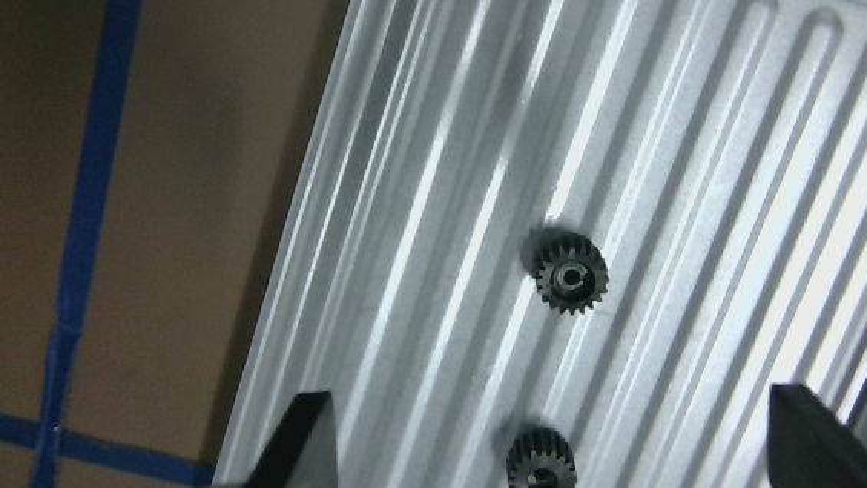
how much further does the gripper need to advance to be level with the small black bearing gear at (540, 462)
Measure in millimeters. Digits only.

54

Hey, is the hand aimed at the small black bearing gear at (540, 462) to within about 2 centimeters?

No

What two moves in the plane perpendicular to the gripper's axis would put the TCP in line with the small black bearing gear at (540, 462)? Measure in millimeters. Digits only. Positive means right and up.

[2, -45]

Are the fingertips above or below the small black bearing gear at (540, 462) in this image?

Above

